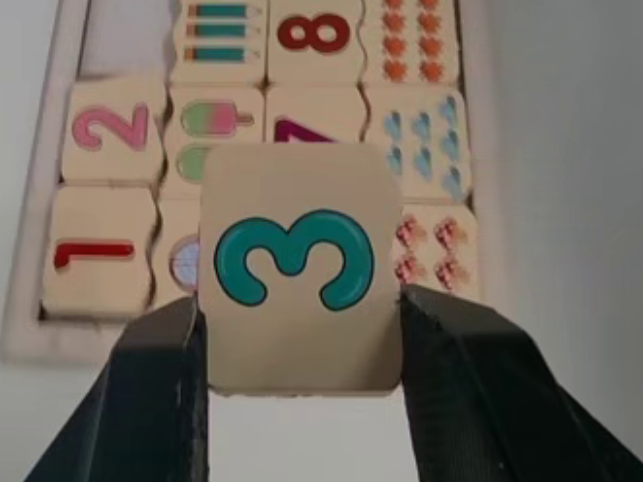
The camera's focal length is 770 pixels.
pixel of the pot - no pot in view
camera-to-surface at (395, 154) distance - 8 inches
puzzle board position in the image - (70, 22)
